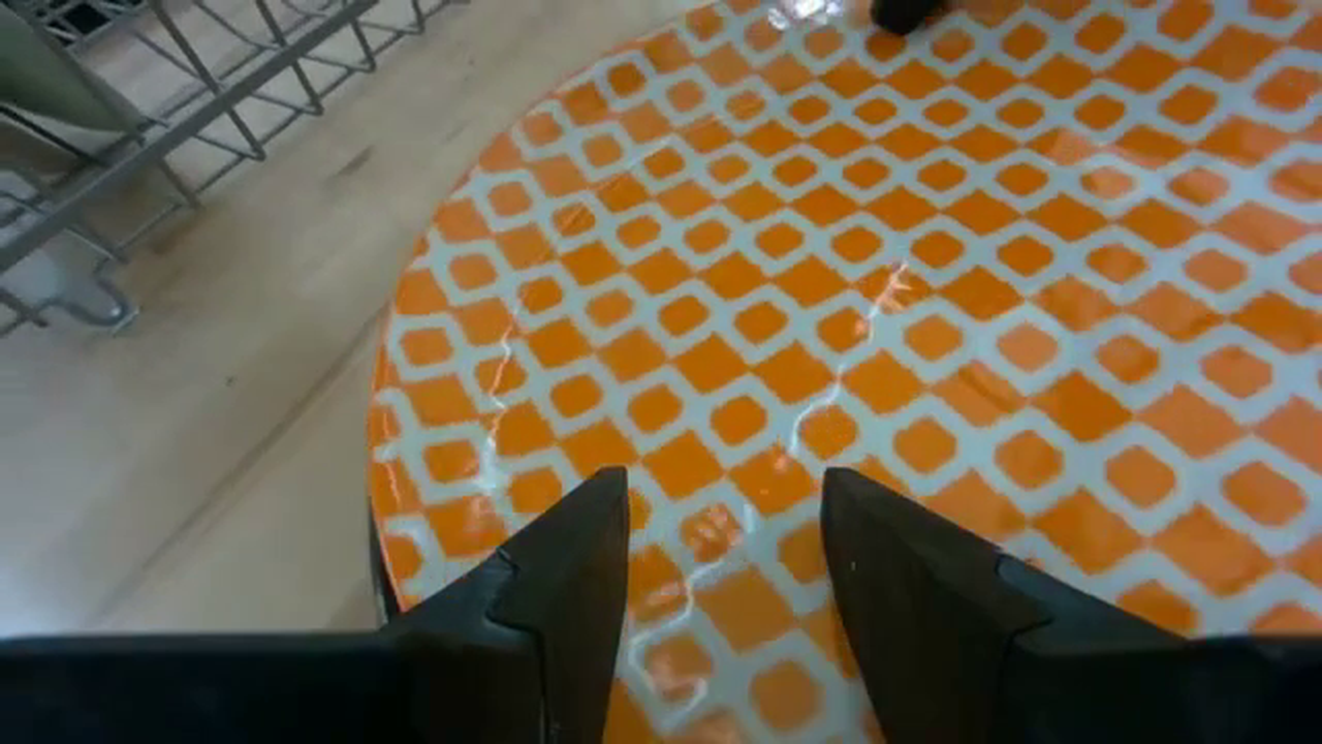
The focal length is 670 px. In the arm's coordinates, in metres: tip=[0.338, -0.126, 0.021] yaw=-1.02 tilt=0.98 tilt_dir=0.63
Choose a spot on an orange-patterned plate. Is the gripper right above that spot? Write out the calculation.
Orange-patterned plate: at (924, 259)
Where the gripper would land: (733, 537)
Gap right in the image ≈ 0.047 m
Gap up in the image ≈ 0.061 m
Image right, in the arm's axes = (cos(yaw), sin(yaw)) = (cos(-1.02), sin(-1.02)) = (0.523, -0.852)
Image up, in the arm's axes = (-sin(yaw), cos(yaw)) = (0.852, 0.523)
Move = gap right × image right + gap up × image up = 0.047 × (0.523, -0.852) + 0.061 × (0.852, 0.523) = (0.077, -0.008) m
Goal = tip + move = (0.338, -0.126) + (0.077, -0.008) = (0.415, -0.134) m
Distance to move = √(0.077² + (-0.008)²) = 0.077 m
Lined up (within 0.02 m)? 0.077 ≥ 0.02, so no
